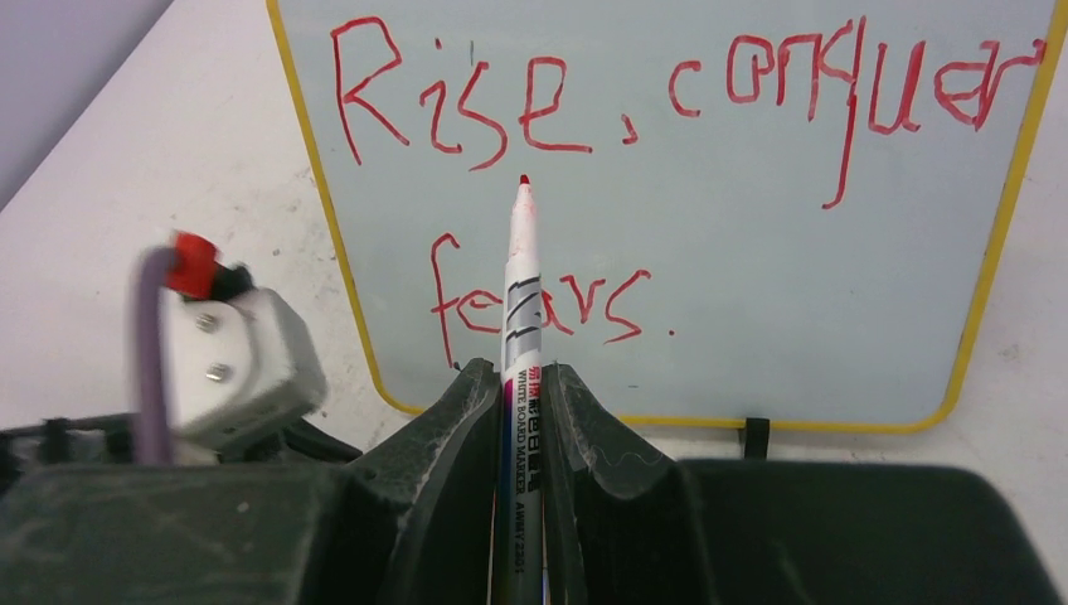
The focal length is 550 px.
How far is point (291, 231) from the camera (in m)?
0.50
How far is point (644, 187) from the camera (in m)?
0.28
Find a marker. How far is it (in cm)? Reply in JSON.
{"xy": [516, 526], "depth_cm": 10.6}
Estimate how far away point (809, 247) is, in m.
0.27
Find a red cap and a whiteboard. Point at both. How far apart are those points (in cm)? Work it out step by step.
Red cap: at (190, 277), depth ≈ 17.5 cm
Whiteboard: at (766, 145), depth ≈ 25.6 cm
Gap across the image ≈ 23.0 cm
Depth gap = 25.6 - 17.5 = 8.1 cm
Total distance = sqrt(gap across the image^2 + depth gap^2) = sqrt(23.0^2 + 8.1^2) = 24.4 cm
